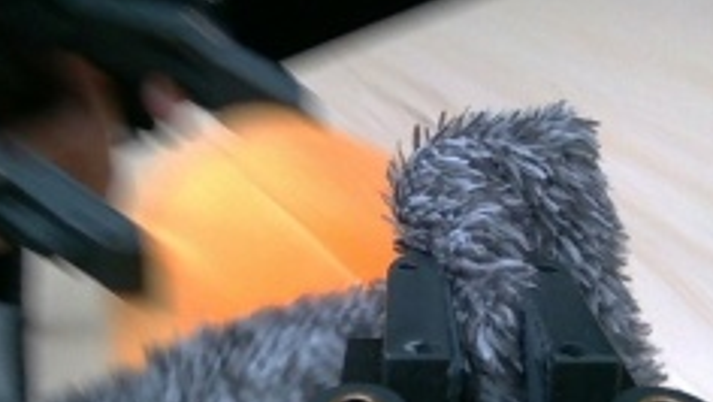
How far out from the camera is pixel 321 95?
1.703 feet

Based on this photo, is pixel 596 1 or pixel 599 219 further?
pixel 596 1

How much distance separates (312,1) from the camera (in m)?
0.739

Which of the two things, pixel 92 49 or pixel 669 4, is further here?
pixel 669 4

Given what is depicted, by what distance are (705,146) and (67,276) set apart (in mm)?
361

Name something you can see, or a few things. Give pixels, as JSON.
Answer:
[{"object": "ball", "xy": [267, 228]}]

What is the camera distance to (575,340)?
72 millimetres

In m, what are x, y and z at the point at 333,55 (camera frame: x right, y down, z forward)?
(-0.018, -0.125, 0.587)

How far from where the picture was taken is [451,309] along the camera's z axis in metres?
0.083

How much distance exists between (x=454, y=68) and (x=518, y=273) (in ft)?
1.397

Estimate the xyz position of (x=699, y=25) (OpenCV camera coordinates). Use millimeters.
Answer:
(243, -124, 457)

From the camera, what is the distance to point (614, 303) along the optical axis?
0.318ft

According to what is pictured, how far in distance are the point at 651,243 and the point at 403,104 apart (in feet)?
0.738

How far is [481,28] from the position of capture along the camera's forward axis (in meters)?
0.551

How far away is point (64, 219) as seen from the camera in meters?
0.128

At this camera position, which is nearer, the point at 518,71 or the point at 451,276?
the point at 451,276

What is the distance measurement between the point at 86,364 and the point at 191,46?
0.656 feet

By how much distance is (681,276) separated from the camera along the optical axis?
10.39 inches
